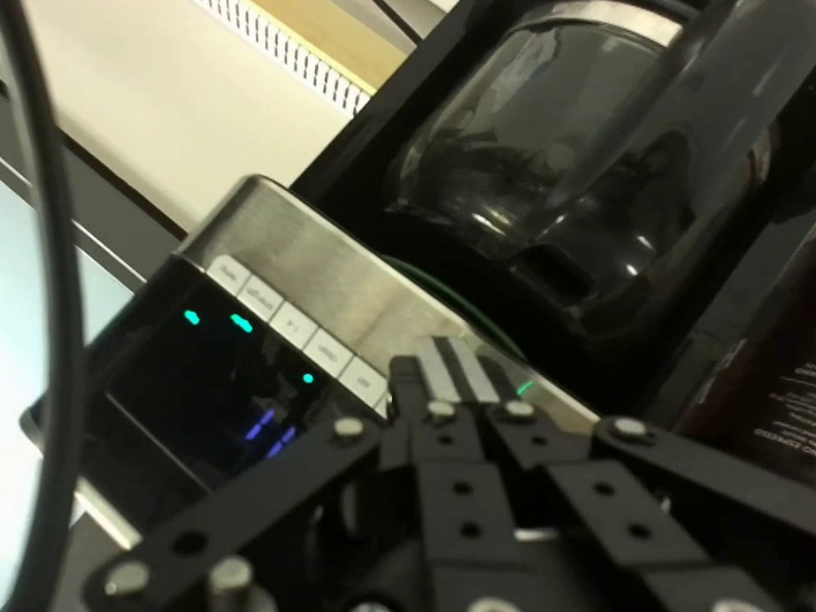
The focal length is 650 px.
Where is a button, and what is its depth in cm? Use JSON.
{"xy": [327, 352], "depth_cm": 22.6}
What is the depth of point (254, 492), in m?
0.103
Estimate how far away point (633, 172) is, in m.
0.191
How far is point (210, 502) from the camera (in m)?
0.100
